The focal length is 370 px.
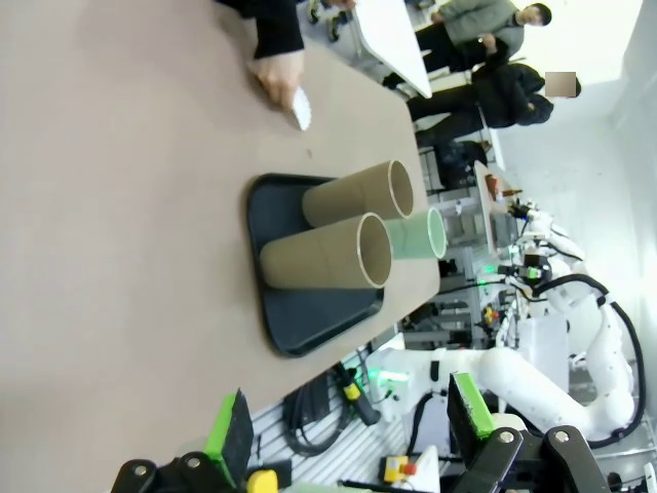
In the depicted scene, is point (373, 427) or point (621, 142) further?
point (621, 142)

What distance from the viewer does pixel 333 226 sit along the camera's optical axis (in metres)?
0.433

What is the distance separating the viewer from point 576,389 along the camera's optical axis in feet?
12.827

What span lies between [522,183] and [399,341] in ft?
14.622

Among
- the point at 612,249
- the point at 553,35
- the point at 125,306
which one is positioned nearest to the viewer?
the point at 125,306

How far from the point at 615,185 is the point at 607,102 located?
1.134 m

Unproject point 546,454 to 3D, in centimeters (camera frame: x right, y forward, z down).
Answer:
(5.9, 7.8, 5.4)

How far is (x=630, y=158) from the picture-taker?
11.175 feet

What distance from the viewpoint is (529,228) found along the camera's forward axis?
83.78 inches

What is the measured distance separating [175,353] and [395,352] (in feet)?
2.511

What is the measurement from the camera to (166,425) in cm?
34.1

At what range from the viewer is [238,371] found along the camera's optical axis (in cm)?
43.6

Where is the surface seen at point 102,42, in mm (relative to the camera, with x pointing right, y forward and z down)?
(-251, 315, -234)

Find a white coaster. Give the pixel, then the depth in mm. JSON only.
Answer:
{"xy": [300, 108], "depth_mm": 598}

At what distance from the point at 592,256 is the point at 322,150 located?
4973mm

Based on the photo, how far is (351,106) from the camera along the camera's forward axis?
77.4 cm

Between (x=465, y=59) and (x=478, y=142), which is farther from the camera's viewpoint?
(x=478, y=142)

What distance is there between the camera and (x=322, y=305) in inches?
23.44
